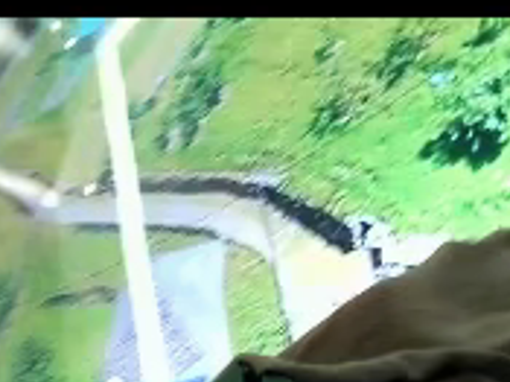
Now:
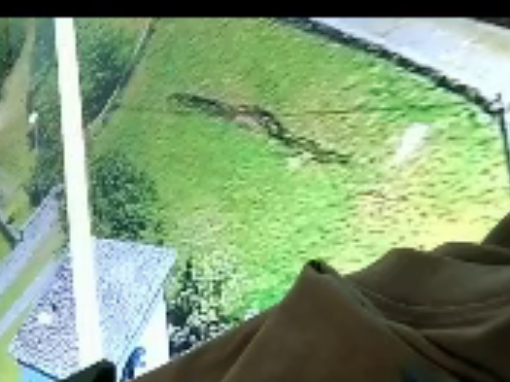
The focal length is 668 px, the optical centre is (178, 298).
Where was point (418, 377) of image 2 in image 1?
on the gripper
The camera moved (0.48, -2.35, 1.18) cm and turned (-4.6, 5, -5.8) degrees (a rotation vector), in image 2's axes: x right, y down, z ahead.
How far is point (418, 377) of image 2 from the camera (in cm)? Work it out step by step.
Same point in image 1: it moves with the camera, so can't triangulate
Estimated depth ≈ 15.4 cm
